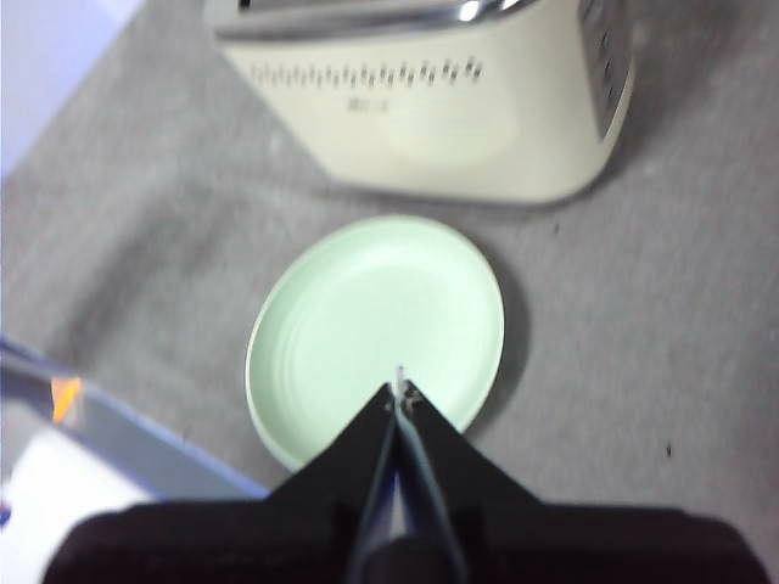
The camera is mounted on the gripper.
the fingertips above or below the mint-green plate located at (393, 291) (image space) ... below
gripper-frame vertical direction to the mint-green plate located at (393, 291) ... down
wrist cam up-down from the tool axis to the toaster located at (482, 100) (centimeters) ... 6 up
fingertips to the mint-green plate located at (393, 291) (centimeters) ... 28
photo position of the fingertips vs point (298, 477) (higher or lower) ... higher
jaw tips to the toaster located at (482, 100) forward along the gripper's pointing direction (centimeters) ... 21
